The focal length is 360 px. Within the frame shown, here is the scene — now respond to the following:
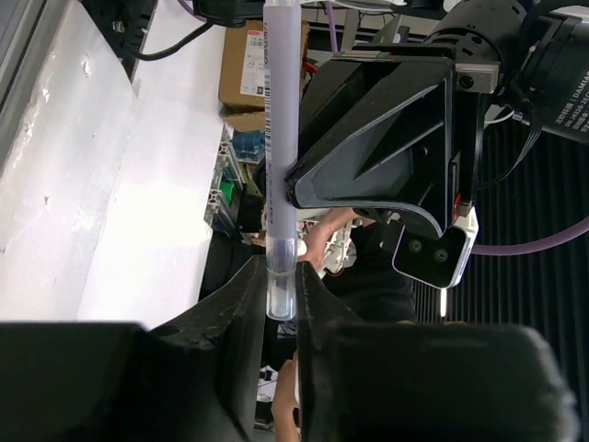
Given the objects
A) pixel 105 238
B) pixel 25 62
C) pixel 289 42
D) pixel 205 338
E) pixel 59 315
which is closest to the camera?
pixel 205 338

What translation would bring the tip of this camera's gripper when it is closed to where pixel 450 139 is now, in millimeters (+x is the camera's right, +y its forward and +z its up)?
(76, 12, 55)

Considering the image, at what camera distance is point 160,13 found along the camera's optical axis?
0.473 m

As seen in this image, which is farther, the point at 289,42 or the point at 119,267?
the point at 119,267

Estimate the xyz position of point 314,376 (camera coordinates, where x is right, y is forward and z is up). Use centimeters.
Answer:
(0.3, 4.8, -2.0)

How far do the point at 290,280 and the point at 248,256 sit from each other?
982 millimetres

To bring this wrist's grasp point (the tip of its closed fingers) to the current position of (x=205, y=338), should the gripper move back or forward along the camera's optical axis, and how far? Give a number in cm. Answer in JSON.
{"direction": "back", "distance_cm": 8.4}

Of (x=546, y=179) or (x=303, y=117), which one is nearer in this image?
(x=303, y=117)

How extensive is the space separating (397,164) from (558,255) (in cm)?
309.4

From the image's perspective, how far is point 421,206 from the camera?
190mm

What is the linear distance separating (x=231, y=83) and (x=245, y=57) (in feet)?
0.195

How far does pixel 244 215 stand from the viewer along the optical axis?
103.0cm

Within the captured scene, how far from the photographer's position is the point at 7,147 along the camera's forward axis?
263mm

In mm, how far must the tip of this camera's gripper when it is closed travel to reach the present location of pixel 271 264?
6

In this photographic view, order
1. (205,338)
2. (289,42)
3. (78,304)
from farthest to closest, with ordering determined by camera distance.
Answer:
(78,304)
(289,42)
(205,338)

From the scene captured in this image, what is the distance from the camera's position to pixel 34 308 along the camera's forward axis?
1.010ft

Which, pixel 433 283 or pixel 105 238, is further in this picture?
pixel 105 238

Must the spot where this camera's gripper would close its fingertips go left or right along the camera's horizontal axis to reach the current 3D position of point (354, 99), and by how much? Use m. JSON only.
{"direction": "right", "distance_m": 0.032}

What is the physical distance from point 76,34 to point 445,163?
0.328 metres

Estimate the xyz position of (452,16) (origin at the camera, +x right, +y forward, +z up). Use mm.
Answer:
(96, 216, 126)

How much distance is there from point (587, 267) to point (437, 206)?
9.886 feet

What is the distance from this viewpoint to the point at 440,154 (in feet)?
0.540

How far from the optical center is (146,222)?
517mm

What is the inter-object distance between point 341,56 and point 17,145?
24.9cm

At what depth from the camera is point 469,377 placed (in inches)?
1.21

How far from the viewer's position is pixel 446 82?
142 millimetres

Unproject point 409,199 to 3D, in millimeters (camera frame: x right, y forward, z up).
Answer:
(55, 175, 12)
